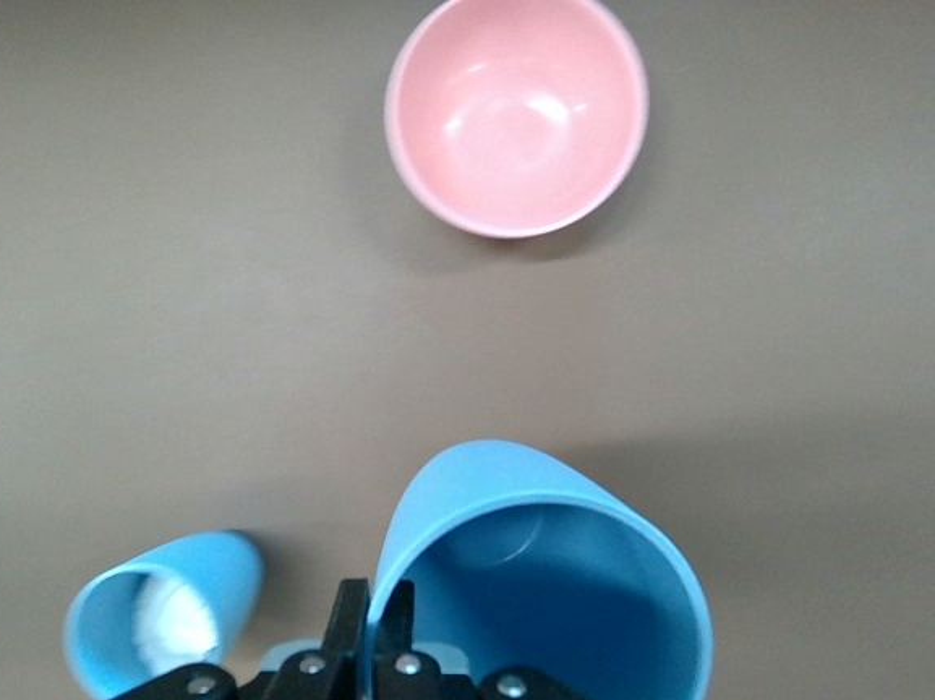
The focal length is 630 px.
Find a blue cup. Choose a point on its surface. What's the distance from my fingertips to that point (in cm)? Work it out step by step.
Where the fingertips would meet: at (379, 619), depth ~ 16.4 cm
Blue cup: at (169, 608), depth ~ 36.6 cm
Forward = object depth - fingertip depth = 36.6 - 16.4 = 20.2 cm
Right of the fingertips ~ -13.7 cm
Down from the fingertips ~ 6.8 cm
Total distance = sqrt(forward**2 + right**2 + down**2) = sqrt(20.2**2 + (-13.7)**2 + 6.8**2) = 25.3 cm
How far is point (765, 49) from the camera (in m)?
0.371
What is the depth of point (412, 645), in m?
0.134
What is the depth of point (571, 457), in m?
0.398
